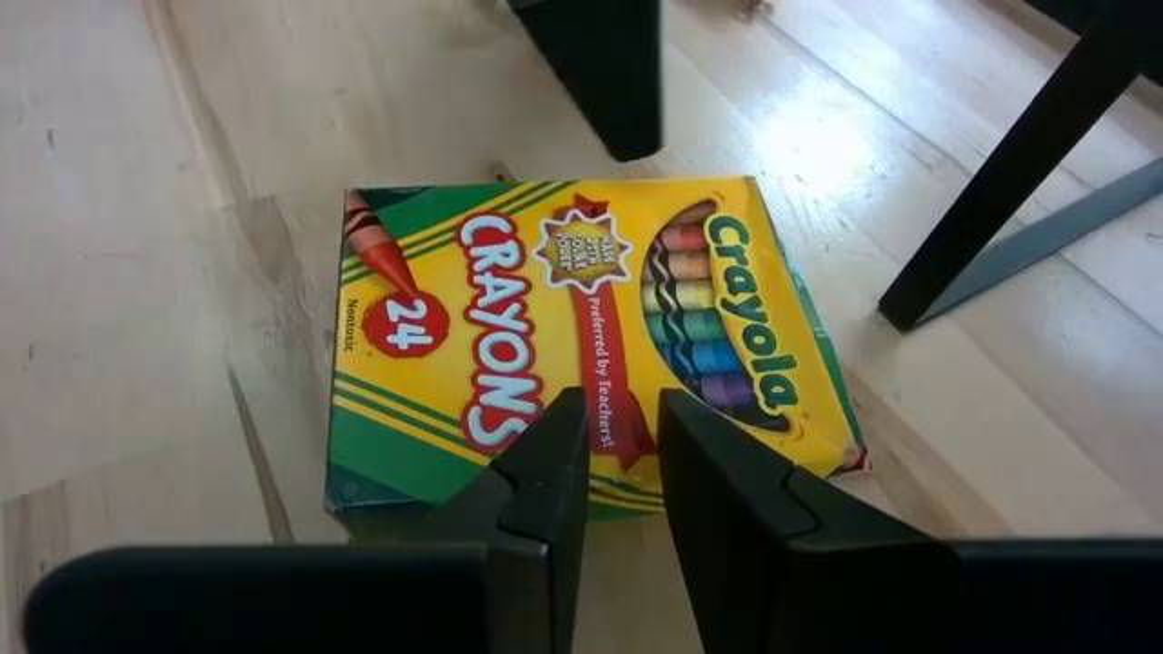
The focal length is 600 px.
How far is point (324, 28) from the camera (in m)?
0.195
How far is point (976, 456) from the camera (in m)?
0.142
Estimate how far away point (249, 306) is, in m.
0.139
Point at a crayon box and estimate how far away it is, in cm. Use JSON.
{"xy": [607, 287], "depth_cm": 12.2}
